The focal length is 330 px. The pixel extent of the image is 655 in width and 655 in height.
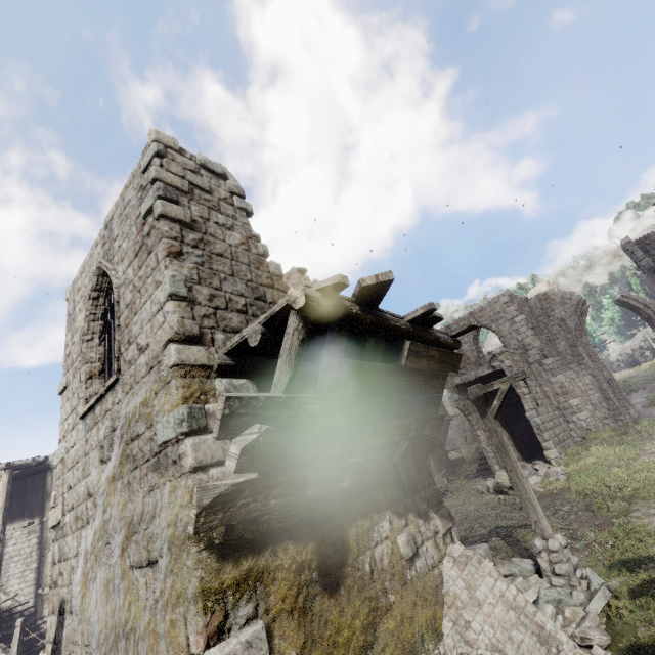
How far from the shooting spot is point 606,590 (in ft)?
21.4

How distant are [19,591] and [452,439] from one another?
1917 inches

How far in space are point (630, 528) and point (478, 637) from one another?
243 inches

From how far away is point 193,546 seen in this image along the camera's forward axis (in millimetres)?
3570

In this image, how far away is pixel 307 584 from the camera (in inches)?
167

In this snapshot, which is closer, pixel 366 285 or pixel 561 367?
pixel 366 285

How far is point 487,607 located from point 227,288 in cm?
742

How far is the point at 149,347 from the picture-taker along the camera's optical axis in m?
4.98

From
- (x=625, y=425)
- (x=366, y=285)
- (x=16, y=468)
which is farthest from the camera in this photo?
(x=625, y=425)

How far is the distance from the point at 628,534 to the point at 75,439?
44.6 feet

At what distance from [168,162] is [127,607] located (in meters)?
7.18

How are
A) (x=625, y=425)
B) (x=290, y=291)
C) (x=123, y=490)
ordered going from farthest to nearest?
(x=625, y=425) → (x=123, y=490) → (x=290, y=291)

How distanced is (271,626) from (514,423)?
77.6ft

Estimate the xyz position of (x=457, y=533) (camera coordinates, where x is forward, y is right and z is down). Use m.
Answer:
(7.27, 2.89, 4.58)

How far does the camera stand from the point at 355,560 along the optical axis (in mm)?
4980

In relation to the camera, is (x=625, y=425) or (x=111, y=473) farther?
(x=625, y=425)

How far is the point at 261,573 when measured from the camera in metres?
3.91

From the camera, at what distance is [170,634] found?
3547 millimetres

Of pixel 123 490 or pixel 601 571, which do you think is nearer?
pixel 123 490

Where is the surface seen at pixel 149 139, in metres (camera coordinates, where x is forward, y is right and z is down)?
(6.51, -3.53, -3.73)

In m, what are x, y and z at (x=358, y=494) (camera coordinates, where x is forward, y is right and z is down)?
(5.66, 0.54, 2.89)

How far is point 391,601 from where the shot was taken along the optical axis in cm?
509

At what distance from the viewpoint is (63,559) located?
629cm
